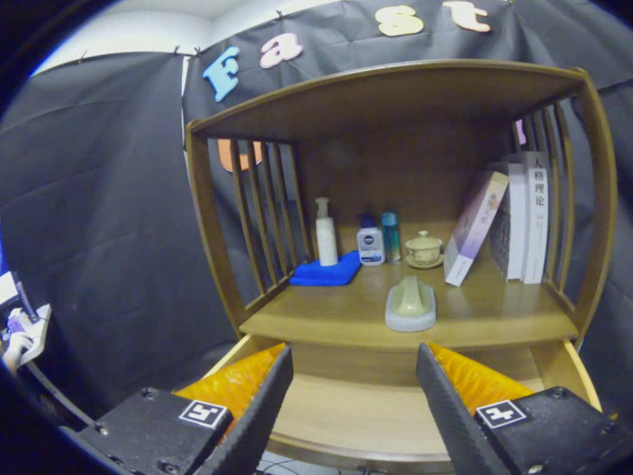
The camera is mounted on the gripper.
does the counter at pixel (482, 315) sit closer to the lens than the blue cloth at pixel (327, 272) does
Yep.
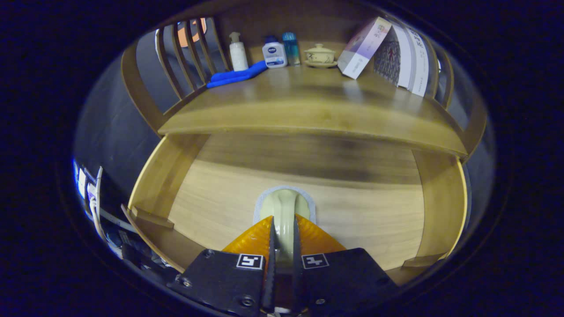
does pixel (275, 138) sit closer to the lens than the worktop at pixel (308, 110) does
Nope.
